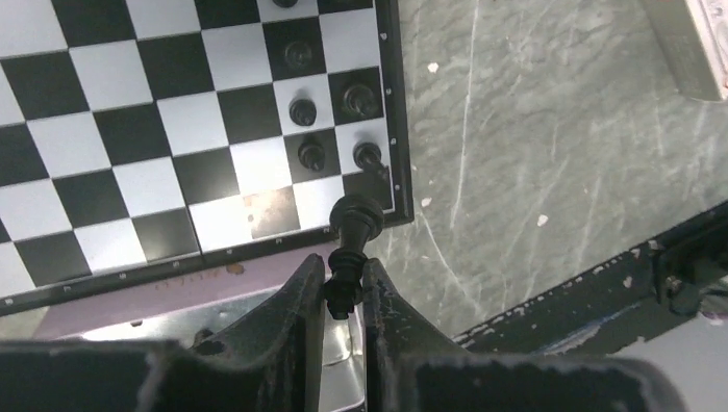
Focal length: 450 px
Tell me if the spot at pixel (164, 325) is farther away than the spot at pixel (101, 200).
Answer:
yes
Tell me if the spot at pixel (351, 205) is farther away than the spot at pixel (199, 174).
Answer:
no
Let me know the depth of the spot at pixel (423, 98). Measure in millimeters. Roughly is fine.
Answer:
299 mm
